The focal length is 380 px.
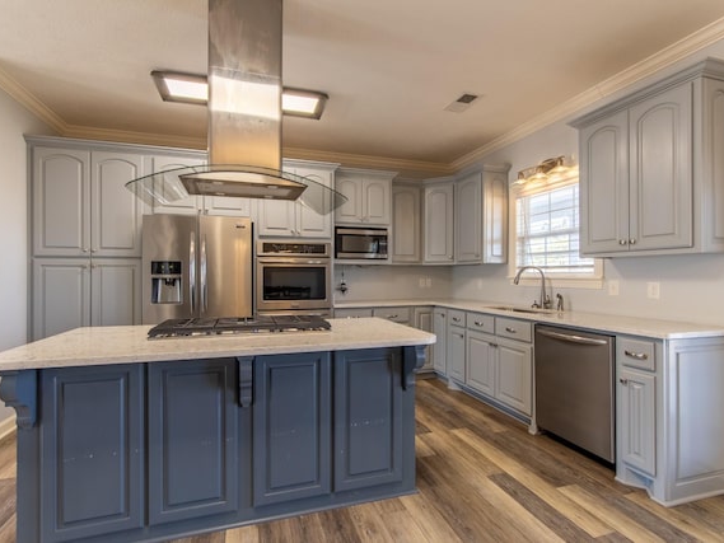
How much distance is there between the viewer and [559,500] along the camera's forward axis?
211 cm

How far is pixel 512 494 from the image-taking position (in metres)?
2.16

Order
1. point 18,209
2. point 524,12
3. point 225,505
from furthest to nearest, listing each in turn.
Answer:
point 18,209 > point 524,12 > point 225,505

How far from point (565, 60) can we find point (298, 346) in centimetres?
267

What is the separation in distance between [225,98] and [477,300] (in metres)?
3.56

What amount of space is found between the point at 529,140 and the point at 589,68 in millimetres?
1067

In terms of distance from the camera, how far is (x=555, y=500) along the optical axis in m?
2.11

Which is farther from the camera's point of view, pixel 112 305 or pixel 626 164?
pixel 112 305

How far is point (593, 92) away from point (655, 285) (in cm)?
161

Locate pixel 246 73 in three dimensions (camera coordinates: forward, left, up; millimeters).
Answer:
(2008, 617, 1053)

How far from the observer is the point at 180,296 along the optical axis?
3350 millimetres

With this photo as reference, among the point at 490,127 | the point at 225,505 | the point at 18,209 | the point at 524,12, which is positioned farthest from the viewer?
the point at 490,127

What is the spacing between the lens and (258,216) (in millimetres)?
3799

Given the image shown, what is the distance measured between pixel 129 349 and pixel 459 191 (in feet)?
12.5

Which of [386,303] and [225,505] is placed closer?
[225,505]

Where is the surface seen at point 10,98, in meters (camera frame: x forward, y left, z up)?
(2.95, 2.80, 1.38)

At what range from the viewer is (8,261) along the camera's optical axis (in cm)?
291

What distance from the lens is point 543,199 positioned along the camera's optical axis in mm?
3721

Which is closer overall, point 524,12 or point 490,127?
point 524,12

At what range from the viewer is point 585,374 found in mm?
2517

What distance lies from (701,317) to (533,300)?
1402mm

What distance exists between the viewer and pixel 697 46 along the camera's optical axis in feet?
8.04

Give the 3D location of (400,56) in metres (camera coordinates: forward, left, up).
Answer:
(2.64, -0.26, 1.48)
